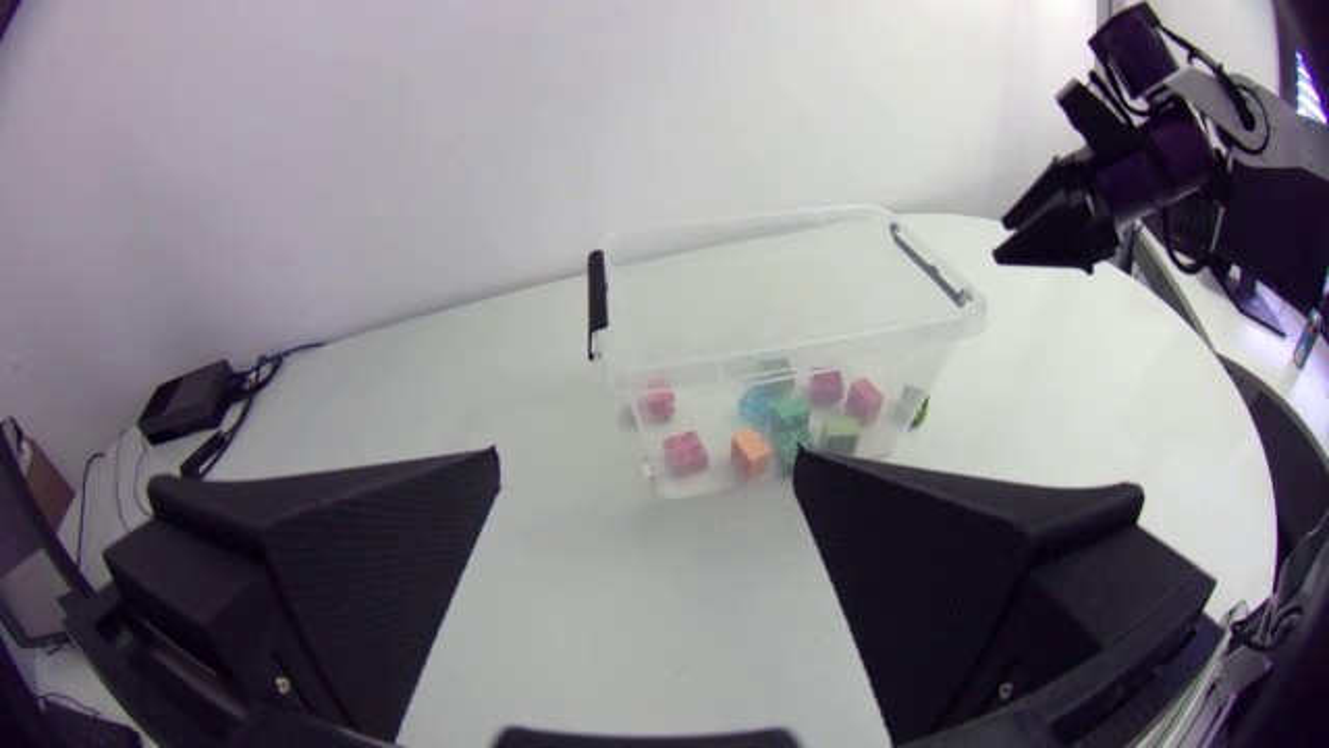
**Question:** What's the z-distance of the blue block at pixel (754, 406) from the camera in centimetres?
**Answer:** 31

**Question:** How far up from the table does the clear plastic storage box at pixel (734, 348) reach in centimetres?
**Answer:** 18

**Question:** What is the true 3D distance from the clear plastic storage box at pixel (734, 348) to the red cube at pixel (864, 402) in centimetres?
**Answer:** 17

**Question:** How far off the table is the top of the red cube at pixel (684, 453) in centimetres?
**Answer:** 9

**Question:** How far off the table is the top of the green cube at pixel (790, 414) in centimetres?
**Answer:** 12

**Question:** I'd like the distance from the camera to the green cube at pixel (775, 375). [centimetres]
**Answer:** 29

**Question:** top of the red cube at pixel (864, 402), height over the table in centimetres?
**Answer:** 12

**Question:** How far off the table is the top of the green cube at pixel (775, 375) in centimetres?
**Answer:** 17

